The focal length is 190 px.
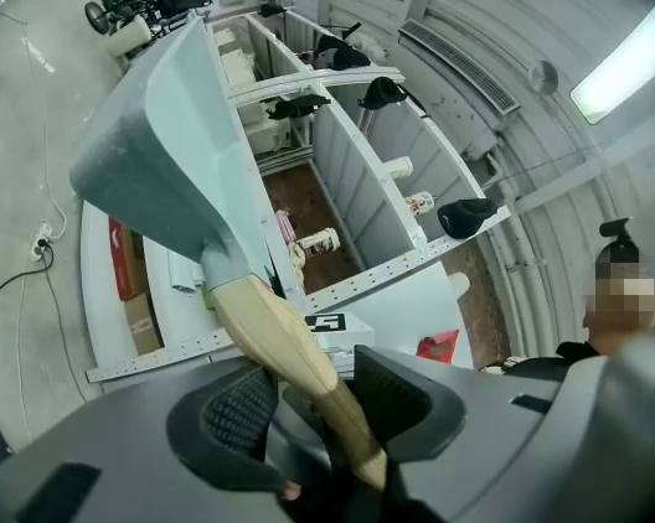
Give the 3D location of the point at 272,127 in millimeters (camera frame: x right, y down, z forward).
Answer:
(-406, -1014, 1177)

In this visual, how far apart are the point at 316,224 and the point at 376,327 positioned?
947mm

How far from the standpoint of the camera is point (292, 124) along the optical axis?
122.8 centimetres

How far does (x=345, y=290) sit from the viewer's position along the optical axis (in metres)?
0.568

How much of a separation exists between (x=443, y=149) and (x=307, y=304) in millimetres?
967

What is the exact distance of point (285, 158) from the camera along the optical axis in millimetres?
1356

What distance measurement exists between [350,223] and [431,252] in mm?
546

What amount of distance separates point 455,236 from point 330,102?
855mm

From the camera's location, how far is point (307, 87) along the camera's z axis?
788 millimetres

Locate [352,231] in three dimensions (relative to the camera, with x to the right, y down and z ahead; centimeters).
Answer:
(15.0, -17.8, 108.5)

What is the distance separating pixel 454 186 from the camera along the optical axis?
2.621ft

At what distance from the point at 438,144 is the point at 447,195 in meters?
0.265

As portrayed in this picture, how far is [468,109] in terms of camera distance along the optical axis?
1.045 meters

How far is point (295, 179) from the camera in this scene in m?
1.397

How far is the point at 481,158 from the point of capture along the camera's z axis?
3.801 ft

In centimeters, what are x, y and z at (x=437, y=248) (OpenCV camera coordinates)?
(40.7, -4.5, 64.3)

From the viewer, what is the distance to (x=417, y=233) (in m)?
0.653
